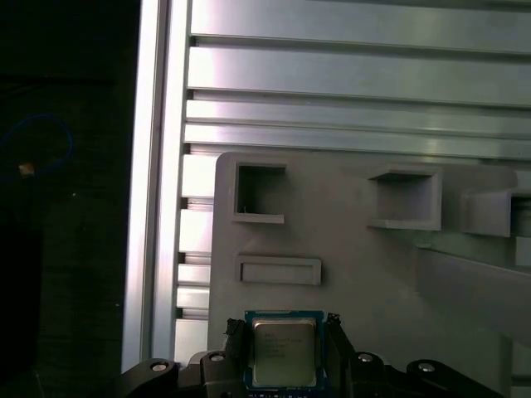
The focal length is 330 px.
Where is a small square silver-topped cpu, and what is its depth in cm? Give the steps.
Pixel: (284, 340)
Opposite edges: (254, 353), (315, 352)
Apparent span = sqrt((315 - 254)^2 + (353 - 352)^2) = 61 px
Actual span: about 2.7 cm
Distance from the camera = focal length * actual span / apparent span = 330 * 2.7 / 61 = 14.6 cm
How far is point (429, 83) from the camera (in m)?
0.243
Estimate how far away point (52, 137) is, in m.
1.113
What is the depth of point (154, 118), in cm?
24.1
